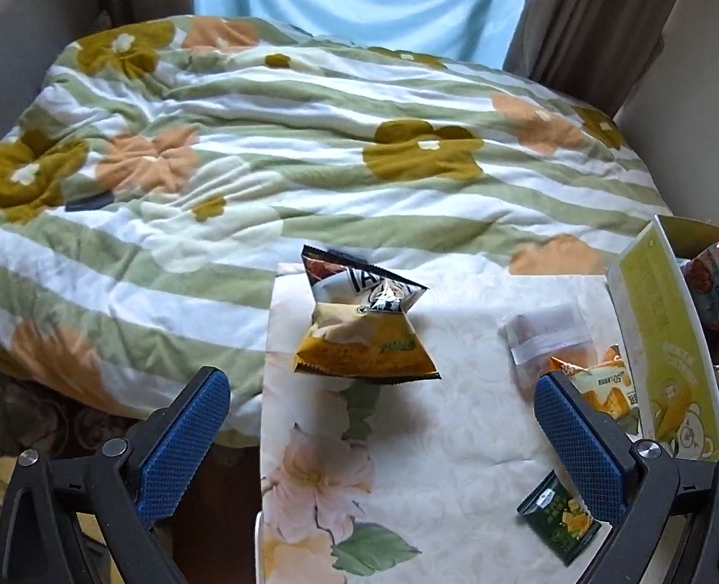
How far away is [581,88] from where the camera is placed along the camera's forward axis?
1138 millimetres

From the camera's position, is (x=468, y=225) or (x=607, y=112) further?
(x=607, y=112)

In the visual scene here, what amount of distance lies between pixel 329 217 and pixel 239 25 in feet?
2.592

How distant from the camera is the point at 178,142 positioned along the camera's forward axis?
0.703 metres

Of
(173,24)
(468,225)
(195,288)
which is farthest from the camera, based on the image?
(173,24)

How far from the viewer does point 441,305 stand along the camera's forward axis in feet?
1.186

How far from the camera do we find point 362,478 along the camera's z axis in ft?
0.891

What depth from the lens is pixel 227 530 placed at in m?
0.759

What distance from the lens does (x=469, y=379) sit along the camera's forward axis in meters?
0.324

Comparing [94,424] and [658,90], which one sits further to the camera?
[658,90]

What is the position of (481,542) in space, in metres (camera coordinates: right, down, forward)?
(0.100, 0.220, 0.247)

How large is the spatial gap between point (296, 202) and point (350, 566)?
0.579m

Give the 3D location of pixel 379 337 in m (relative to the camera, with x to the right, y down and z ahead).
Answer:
(0.015, 0.033, 0.262)

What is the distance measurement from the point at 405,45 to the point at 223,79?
823mm

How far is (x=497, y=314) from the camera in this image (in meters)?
0.363

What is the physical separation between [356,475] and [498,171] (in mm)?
709

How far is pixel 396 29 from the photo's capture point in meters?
1.142

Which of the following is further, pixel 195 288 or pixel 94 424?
pixel 94 424

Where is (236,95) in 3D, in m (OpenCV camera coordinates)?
(-0.304, -0.462, 0.745)

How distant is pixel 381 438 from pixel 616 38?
157.8cm

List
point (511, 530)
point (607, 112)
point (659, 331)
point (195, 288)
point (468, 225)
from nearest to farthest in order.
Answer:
point (511, 530)
point (659, 331)
point (195, 288)
point (468, 225)
point (607, 112)

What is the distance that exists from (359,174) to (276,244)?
22.6 cm

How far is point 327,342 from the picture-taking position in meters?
0.253
